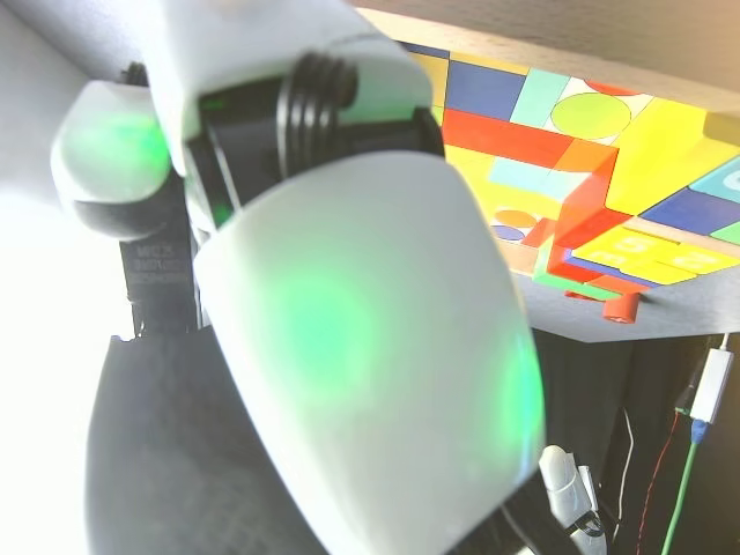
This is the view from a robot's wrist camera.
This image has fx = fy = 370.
Can you measure the spot at pixel <633, 446> to the spot at pixel <568, 503>?
A: 1.88 meters
B: 0.90 meters
C: 0.43 meters
=> B
From where this photo was taken, how far away is the spot at pixel <616, 215>?
A: 0.28 meters
B: 0.16 meters
=> B
What's the front-to-back distance from the spot at pixel <649, 82> to the spot at pixel <568, 503>, relative to the camera?
A: 0.24 meters
B: 0.13 meters
=> B
Depth of the spot at pixel <649, 461> from the viewer?
A: 0.56 meters
B: 0.87 meters
=> B
What's the depth to the spot at pixel <453, 63>?
A: 0.09 meters
B: 0.14 meters
=> B
Find out if the spot at pixel <633, 446> is farther than 0.41 meters from the camera
A: No
B: Yes
=> B
